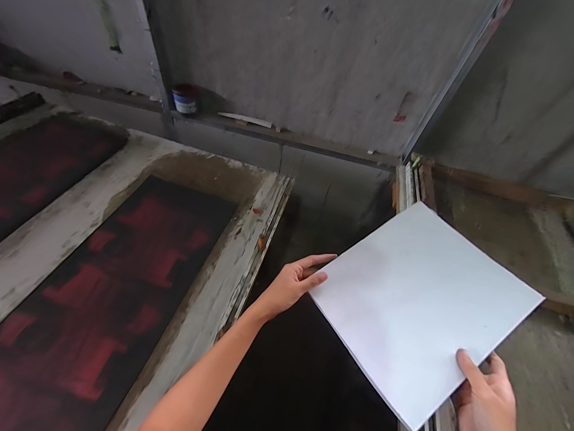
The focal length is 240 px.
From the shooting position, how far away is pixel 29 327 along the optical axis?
17.91 inches

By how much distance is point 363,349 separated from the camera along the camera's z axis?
337mm

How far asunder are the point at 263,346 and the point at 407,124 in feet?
3.424

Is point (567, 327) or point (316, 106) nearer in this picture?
point (567, 327)

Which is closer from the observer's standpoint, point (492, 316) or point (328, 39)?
point (492, 316)

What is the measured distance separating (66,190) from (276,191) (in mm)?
580

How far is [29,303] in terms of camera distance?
482mm

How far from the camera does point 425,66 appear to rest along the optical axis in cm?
90.9

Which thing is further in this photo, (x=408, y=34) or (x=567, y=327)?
(x=408, y=34)

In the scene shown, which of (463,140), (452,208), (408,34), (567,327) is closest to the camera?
(567,327)

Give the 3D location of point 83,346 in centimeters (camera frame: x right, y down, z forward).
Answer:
(-37.6, 24.2, 44.7)

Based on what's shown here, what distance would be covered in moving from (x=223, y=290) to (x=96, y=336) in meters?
0.245

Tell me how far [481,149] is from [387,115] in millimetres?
464

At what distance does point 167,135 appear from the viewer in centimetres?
129.1

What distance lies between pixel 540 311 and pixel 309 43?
1092 mm

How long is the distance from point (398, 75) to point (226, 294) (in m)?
1.016

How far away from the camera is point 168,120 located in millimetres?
1251

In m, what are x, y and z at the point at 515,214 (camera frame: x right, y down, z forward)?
(0.704, -0.003, 0.747)

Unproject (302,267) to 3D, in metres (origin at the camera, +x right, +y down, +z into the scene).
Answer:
(0.024, 0.082, 0.385)

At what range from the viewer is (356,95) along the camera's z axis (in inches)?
41.00

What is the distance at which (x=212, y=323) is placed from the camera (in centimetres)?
52.2

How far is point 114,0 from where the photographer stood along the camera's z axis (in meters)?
1.072

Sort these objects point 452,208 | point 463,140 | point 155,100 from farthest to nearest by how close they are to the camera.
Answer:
point 155,100
point 463,140
point 452,208
